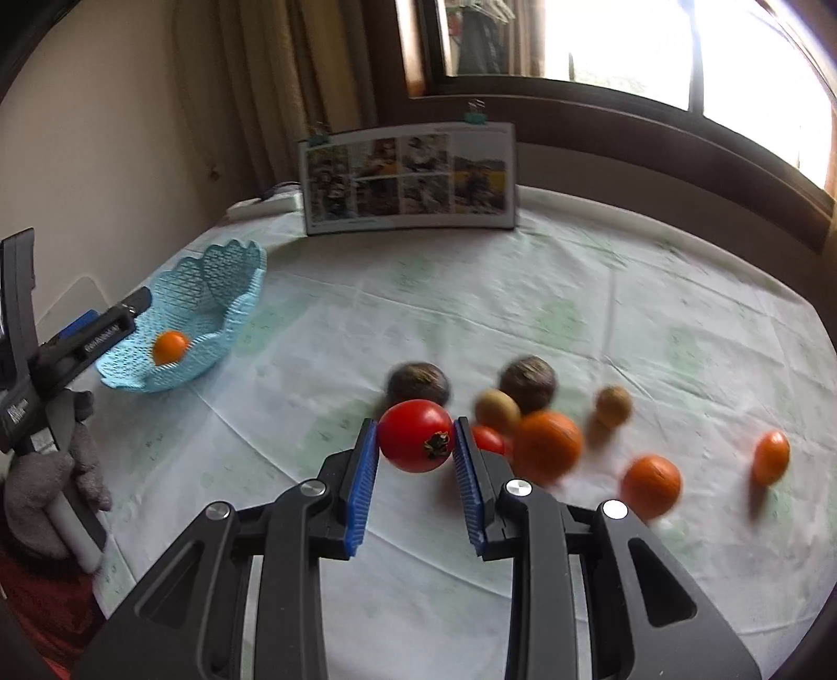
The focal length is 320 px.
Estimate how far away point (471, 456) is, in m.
0.091
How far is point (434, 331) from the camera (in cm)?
25.7
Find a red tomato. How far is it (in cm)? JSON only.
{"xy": [415, 435], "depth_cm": 10.6}
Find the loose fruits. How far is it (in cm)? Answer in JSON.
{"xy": [547, 445], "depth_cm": 14.6}
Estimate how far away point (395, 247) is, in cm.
36.9
